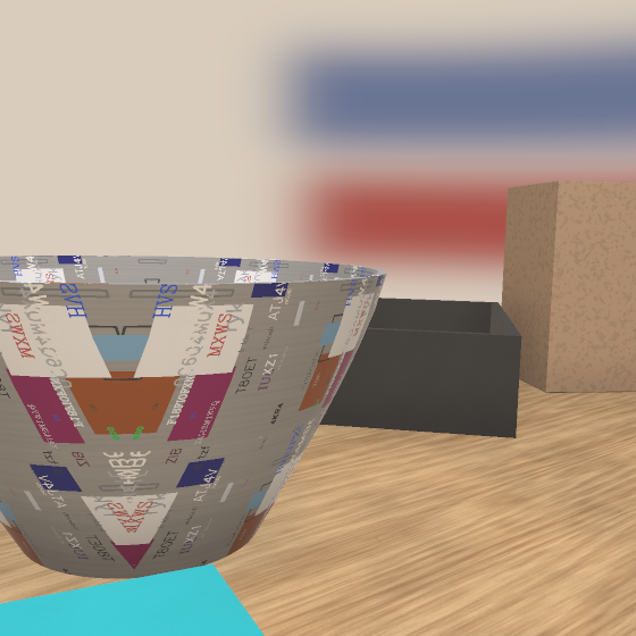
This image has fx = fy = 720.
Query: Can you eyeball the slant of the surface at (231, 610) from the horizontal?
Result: 0 deg
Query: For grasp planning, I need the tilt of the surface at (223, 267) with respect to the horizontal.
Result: 74 deg
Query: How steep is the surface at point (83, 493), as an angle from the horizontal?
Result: 63 deg
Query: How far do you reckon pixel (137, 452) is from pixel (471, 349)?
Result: 0.27 meters
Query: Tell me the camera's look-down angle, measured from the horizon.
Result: 7 deg
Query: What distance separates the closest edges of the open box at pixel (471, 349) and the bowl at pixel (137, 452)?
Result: 0.09 meters
